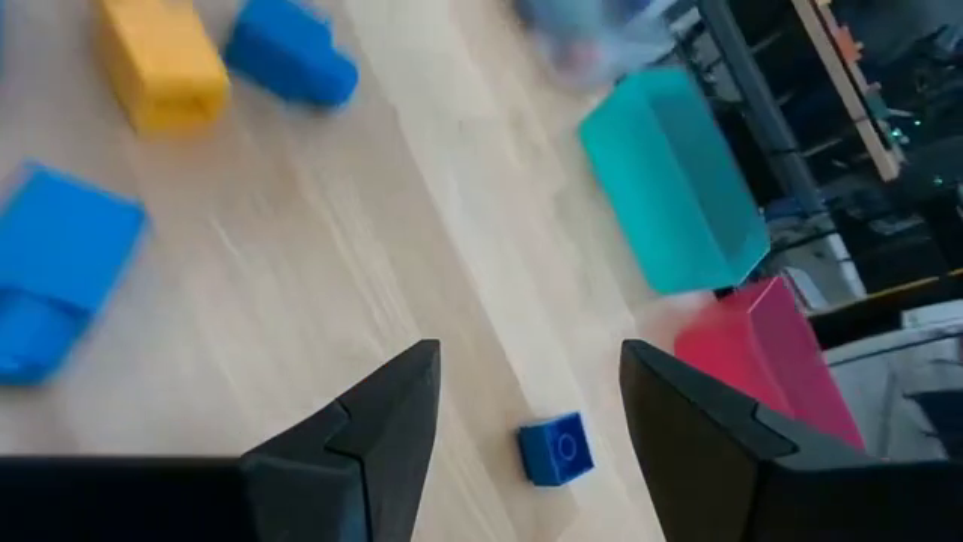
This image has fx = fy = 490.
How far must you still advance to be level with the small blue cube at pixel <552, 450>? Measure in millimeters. 110
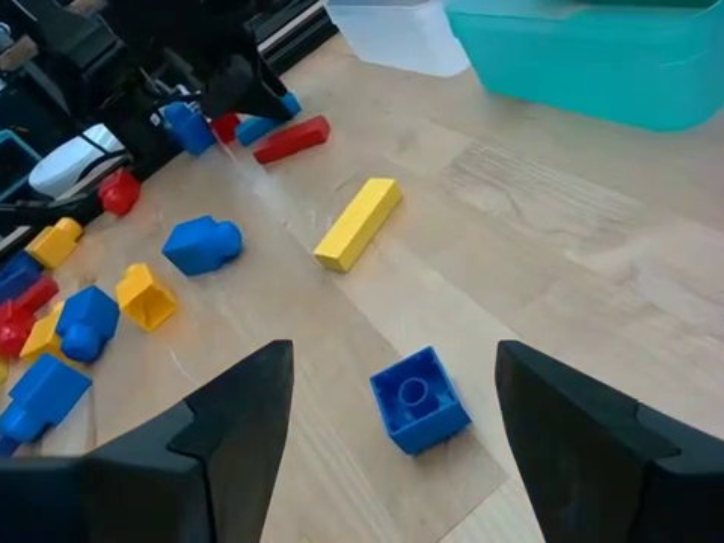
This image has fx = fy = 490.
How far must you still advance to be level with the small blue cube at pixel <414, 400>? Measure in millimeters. 86
